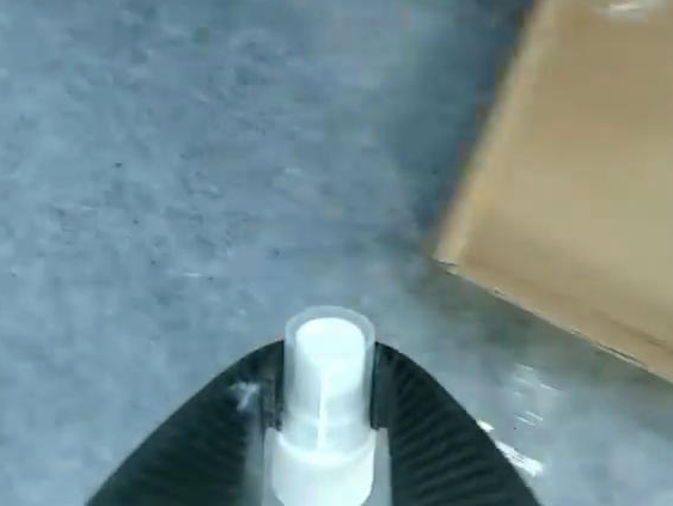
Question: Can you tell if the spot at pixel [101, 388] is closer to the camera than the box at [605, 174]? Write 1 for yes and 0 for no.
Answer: 0

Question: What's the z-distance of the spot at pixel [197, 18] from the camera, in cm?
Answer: 19.9

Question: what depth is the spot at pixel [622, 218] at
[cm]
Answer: 19.5

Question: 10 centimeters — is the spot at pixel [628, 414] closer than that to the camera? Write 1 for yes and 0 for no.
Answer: 0

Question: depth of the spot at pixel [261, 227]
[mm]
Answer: 208

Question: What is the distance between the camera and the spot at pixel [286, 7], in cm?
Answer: 19.5

